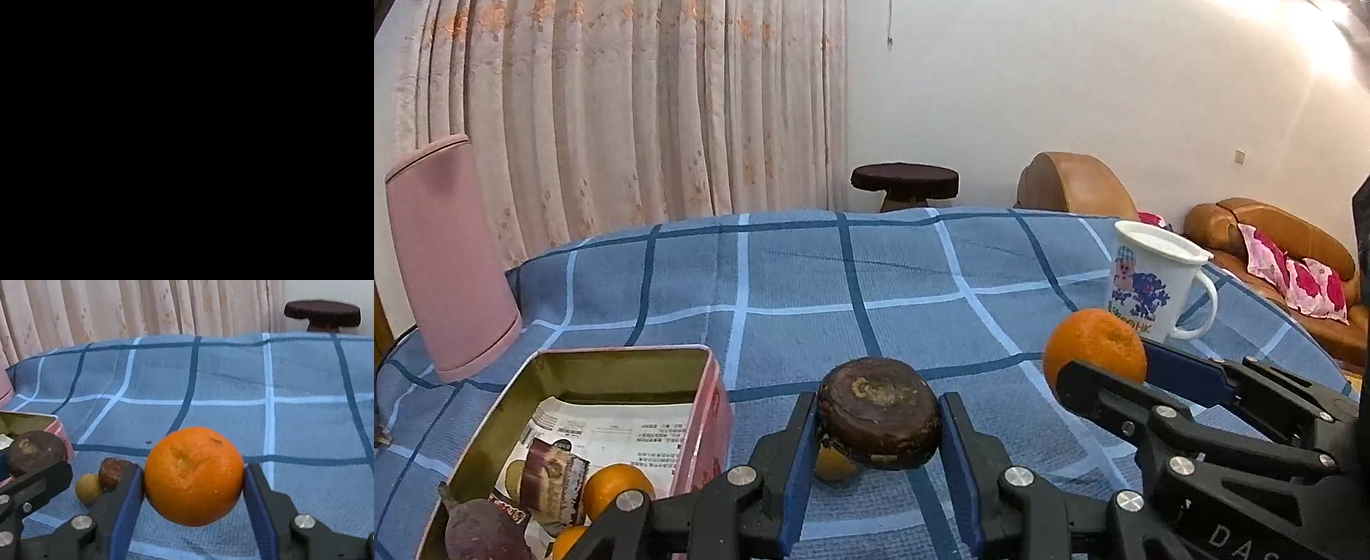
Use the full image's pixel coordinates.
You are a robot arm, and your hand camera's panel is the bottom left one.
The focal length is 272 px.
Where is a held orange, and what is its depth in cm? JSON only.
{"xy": [194, 476], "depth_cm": 10.4}
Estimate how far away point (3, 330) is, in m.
0.875
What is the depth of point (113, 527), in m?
0.076
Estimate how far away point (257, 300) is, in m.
2.062
